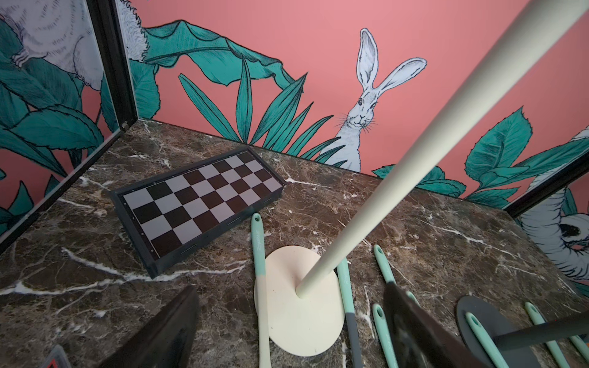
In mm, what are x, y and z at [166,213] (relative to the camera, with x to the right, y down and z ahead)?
(-172, 46, 289)

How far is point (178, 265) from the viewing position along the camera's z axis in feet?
0.93

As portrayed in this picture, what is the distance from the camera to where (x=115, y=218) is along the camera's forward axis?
0.30 metres

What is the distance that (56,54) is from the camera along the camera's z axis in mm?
308

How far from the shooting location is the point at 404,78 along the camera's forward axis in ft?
1.52

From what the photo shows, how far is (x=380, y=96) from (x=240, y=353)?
1.712 feet

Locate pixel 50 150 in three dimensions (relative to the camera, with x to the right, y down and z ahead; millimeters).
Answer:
(-378, -41, 326)

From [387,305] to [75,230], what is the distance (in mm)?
376

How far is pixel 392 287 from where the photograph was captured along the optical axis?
0.09m

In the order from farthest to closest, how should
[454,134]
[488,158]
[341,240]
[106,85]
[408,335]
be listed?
[488,158]
[106,85]
[341,240]
[454,134]
[408,335]

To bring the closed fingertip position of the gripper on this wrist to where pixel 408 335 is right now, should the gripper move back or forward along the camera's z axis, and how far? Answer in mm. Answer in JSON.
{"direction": "back", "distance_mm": 17}

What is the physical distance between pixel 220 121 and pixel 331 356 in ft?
1.57

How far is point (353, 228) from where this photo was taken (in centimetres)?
18.8

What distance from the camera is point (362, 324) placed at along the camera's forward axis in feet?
0.99

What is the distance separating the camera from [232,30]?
39.4 cm

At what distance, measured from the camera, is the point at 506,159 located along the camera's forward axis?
60.9cm

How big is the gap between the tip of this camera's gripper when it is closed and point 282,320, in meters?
0.21

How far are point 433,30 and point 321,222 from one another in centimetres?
42.1

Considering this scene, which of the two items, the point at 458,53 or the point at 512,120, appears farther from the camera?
the point at 512,120

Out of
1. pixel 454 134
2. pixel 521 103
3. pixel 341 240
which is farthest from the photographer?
pixel 521 103

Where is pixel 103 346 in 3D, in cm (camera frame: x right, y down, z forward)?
(-19.0, 16.2, 21.1)

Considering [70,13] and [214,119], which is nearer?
[70,13]

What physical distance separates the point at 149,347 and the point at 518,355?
1.808 ft

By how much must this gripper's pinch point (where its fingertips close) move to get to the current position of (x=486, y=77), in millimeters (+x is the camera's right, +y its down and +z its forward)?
(97, -97, 5)

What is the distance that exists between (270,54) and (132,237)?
381mm

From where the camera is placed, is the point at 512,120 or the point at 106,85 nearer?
the point at 106,85

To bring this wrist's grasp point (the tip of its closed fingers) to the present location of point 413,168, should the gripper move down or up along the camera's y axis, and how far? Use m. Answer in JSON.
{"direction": "up", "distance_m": 0.056}
